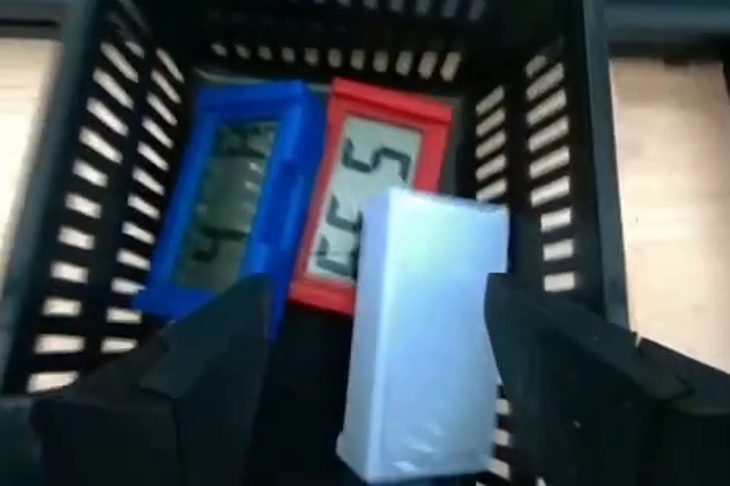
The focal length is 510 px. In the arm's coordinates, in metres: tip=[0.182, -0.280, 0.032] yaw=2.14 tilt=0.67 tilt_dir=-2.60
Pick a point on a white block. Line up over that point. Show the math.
White block: at (420, 331)
Spot straight below the gripper: (373, 295)
Gap right in the picture ≈ 0.010 m
Gap up in the picture ≈ -0.008 m
Picture right, in the arm's axes = (cos(yaw), sin(yaw)) = (cos(2.14), sin(2.14)) = (-0.539, 0.842)
Picture up, in the arm's axes = (-sin(yaw), cos(yaw)) = (-0.842, -0.539)
Move = gap right × picture right + gap up × picture up = 0.010 × (-0.539, 0.842) + (-0.008) × (-0.842, -0.539) = (0.001, 0.013) m
Target = tip + move = (0.182, -0.280) + (0.001, 0.013) = (0.183, -0.267) m
Distance to move = √(0.001² + 0.013²) = 0.013 m
Lined up before the move (within 0.02 m)? 0.013 < 0.02, so yes
